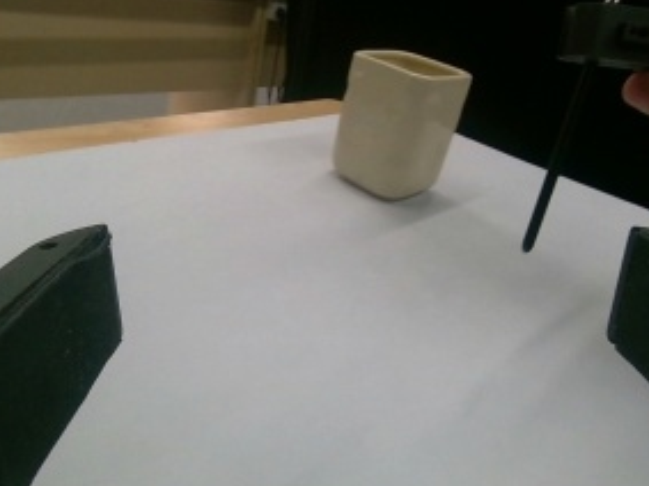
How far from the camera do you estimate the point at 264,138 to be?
503 millimetres

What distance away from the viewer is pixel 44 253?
78 millimetres

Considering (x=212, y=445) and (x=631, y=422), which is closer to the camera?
(x=212, y=445)

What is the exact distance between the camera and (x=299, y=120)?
57.1 centimetres

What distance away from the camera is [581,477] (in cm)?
22.3

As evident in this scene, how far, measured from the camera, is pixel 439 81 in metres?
0.378

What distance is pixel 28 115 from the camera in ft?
5.014

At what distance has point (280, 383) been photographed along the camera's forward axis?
0.234m

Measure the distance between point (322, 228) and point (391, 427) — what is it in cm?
17.3

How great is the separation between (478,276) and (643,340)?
0.275m

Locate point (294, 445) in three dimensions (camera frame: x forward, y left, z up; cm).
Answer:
(20.6, 1.3, -8.4)

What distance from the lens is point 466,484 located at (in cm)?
20.8

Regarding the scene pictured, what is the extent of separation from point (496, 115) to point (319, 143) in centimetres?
56.1

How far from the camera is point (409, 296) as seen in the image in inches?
12.41

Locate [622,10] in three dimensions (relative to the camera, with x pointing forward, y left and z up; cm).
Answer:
(21.7, -13.0, 10.1)

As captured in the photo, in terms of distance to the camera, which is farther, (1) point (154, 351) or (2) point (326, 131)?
(2) point (326, 131)

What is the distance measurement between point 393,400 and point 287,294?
3.46 inches

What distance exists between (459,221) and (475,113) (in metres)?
0.637

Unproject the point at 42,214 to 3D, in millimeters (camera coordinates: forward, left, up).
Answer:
(310, 179, 18)

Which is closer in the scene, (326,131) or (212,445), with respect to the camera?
(212,445)

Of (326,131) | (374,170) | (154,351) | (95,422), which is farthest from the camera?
(326,131)

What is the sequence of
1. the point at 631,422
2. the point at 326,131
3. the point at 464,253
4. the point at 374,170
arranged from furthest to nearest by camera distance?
the point at 326,131
the point at 374,170
the point at 464,253
the point at 631,422

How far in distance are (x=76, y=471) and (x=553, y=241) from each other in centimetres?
38.4
